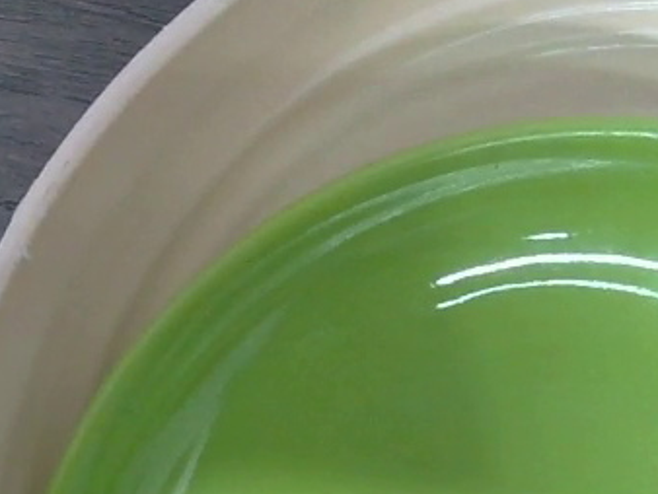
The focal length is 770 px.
i need the depth for the spot at pixel x=415, y=438
In inches, please. A rough figure will do. Digits only. -> 5
Estimate the real-world distance between the spot at pixel x=294, y=395 and the spot at pixel x=415, y=438. In inches, please. A rough figure will do. Digits only. -> 1
Which has the larger distance to the camera, the spot at pixel x=14, y=438 or the spot at pixel x=80, y=111? -> spot at pixel x=80, y=111
